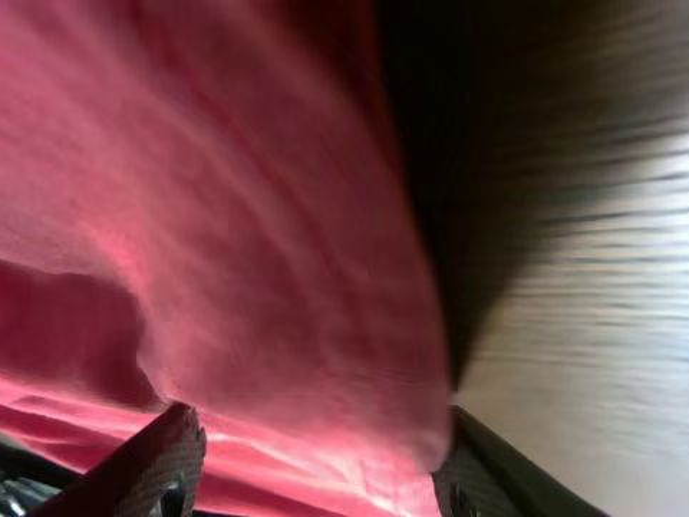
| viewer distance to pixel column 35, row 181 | 2.9 inches |
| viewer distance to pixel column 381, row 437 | 3.7 inches |
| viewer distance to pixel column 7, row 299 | 4.3 inches |
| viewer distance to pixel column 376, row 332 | 3.0 inches |
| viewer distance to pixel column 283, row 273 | 2.8 inches |
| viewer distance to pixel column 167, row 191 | 2.6 inches |
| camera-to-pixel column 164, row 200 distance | 2.6 inches |
